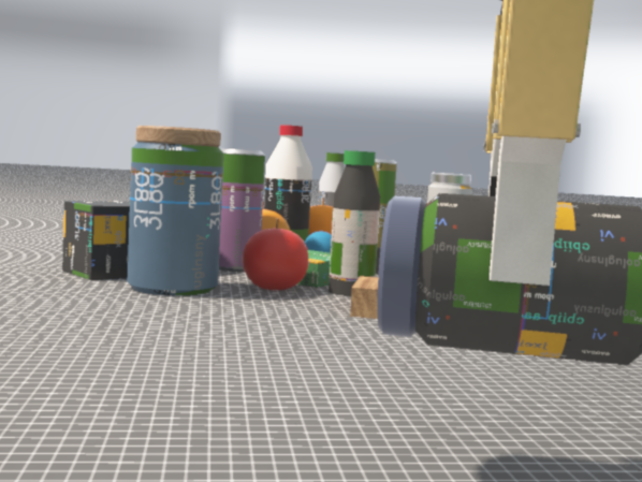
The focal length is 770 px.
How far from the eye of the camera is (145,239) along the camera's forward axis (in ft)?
2.210

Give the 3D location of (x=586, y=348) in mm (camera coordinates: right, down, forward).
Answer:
(99, 40, 287)

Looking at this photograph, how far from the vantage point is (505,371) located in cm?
48.6

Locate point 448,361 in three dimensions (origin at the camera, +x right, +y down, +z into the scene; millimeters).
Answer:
(84, 79, 505)

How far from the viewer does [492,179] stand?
0.341 m

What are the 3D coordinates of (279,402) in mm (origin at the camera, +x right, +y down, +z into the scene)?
(-22, 84, 400)

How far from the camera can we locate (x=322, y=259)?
2.586 feet

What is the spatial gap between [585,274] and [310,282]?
0.507m

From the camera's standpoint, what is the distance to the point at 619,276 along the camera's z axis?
0.274 m

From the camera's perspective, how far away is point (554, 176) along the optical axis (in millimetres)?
267

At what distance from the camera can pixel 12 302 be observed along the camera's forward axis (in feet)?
2.012

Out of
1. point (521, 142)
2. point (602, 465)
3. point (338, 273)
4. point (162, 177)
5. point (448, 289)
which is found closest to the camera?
point (521, 142)

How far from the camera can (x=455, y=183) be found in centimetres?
105.8

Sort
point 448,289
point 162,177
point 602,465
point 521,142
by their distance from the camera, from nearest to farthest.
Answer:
1. point 521,142
2. point 448,289
3. point 602,465
4. point 162,177

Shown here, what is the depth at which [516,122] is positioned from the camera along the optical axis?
25.1 centimetres

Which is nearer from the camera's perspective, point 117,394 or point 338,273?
point 117,394

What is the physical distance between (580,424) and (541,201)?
17.3 cm

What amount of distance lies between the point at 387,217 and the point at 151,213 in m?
0.408

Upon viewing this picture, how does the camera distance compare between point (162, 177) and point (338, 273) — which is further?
point (338, 273)

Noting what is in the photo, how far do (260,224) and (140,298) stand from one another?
0.226m

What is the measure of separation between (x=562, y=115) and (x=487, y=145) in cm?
9.7

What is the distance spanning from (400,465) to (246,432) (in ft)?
0.244

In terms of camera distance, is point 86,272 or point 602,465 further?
point 86,272
